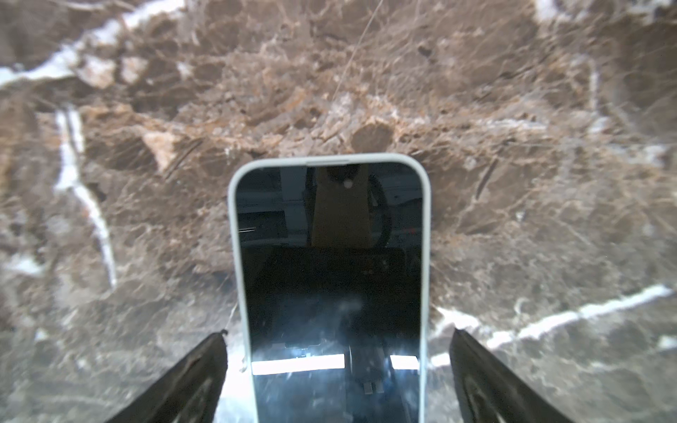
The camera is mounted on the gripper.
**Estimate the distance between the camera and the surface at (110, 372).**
10.9 cm.

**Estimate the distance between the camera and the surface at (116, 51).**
8.8 cm.

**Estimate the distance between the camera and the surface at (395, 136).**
9.2 cm.

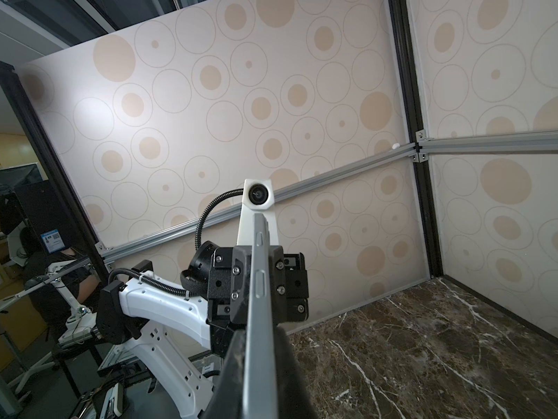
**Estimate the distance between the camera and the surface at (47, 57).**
54.8 cm.

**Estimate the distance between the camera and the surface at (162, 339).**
42.9 cm.

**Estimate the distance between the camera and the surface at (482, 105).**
57.2 cm.

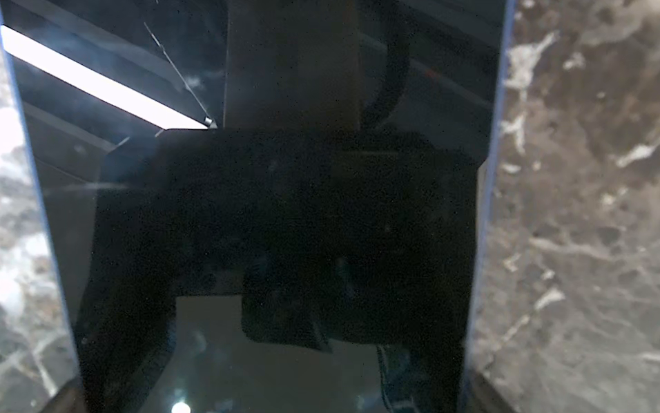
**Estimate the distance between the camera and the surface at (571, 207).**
8.9 cm.

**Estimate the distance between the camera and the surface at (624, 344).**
10.4 cm.

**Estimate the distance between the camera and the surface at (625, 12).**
7.5 cm.

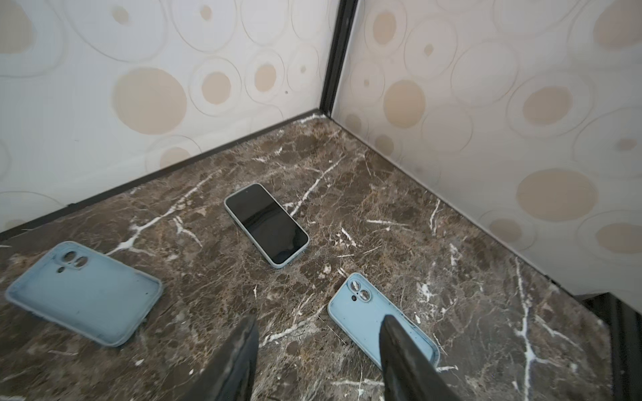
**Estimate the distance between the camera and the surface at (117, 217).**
33.8 cm.

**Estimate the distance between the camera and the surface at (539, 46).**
35.1 cm.

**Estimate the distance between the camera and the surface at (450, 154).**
51.2 cm.

